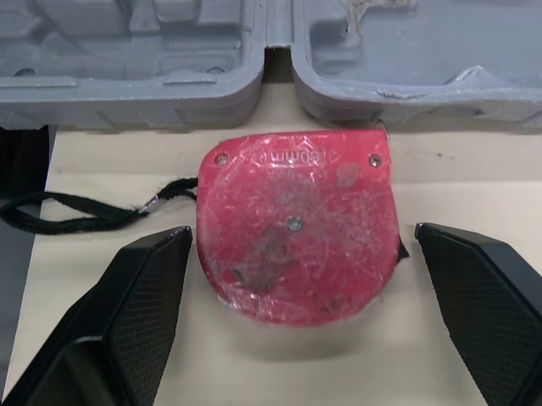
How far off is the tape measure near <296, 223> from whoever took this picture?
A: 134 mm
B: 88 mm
B
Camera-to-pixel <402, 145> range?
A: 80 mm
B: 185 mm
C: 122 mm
C
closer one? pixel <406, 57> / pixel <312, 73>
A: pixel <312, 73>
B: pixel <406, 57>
A
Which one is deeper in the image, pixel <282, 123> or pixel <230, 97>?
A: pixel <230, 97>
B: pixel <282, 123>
B
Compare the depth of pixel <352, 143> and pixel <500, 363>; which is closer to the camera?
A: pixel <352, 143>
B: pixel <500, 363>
B
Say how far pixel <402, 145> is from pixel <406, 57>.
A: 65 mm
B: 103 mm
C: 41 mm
C
